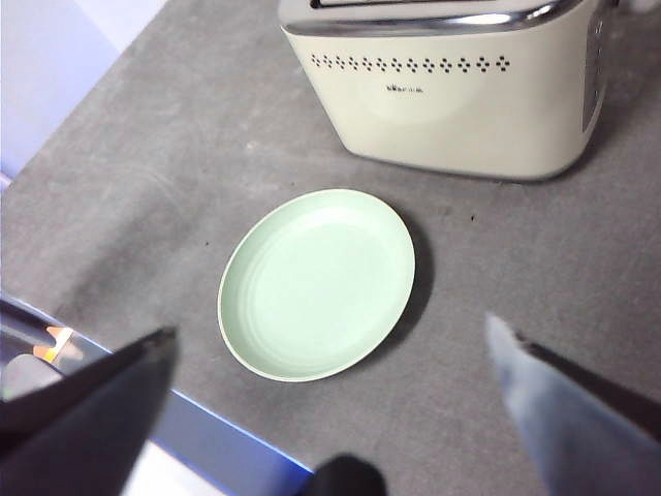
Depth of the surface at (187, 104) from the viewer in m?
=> approx. 0.707 m
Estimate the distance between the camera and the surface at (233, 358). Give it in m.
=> approx. 0.447 m
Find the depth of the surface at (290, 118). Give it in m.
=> approx. 0.602 m
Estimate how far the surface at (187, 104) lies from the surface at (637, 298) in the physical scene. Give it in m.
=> approx. 0.630 m
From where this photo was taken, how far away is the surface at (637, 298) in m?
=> approx. 0.344 m
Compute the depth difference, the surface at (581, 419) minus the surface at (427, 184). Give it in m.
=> approx. -0.372 m
